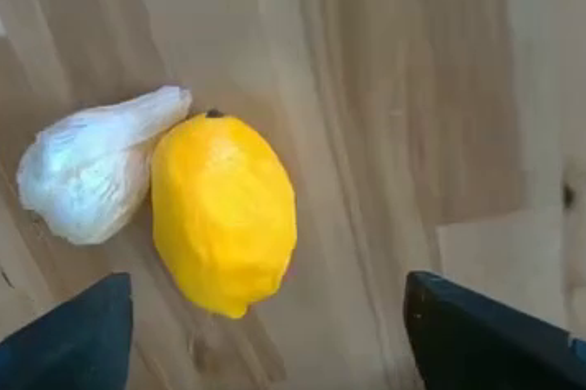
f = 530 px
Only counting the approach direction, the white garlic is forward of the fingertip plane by 60 millimeters.
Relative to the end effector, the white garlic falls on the left.
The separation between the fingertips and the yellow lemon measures 54 millimeters.
